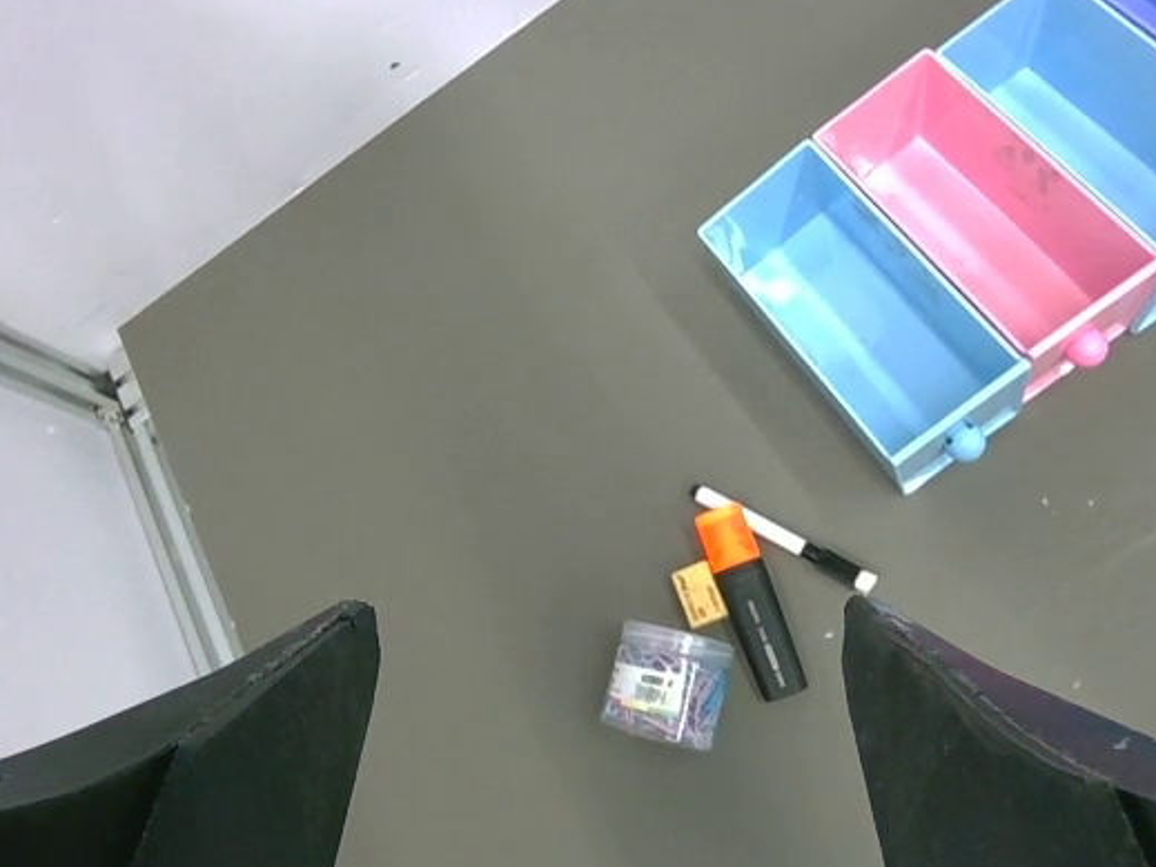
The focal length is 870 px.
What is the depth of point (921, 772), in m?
0.111
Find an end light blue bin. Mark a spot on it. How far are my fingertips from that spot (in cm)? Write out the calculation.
Where the fingertips would meet: at (605, 622), depth ≈ 14.9 cm
End light blue bin: at (907, 362), depth ≈ 48.0 cm
Ahead = object depth − fingertip depth = 48.0 − 14.9 = 33.1 cm
Right of the fingertips ≈ 16.9 cm
Down from the fingertips ≈ -10.1 cm
Total distance = √(ahead² + right² + down²) = √(33.1² + 16.9² + (-10.1)²) = 38.5 cm
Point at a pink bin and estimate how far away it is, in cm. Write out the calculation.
Location: (1045, 261)
Opposite edges: (893, 76), (1110, 342)
Apparent span = √((1110 − 893)² + (342 − 76)²) = 343 px
Real span ≈ 17.8 cm
Distance = focal length × real span / apparent span = 870 × 17.8 / 343 = 45.1 cm
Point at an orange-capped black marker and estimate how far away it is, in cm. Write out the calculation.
Location: (733, 553)
Opposite edges: (716, 508), (785, 696)
Apparent span = √((785 − 716)² + (696 − 508)²) = 200 px
Real span ≈ 10.5 cm
Distance = focal length × real span / apparent span = 870 × 10.5 / 200 = 45.7 cm
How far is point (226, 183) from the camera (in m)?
0.608
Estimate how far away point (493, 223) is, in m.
0.585
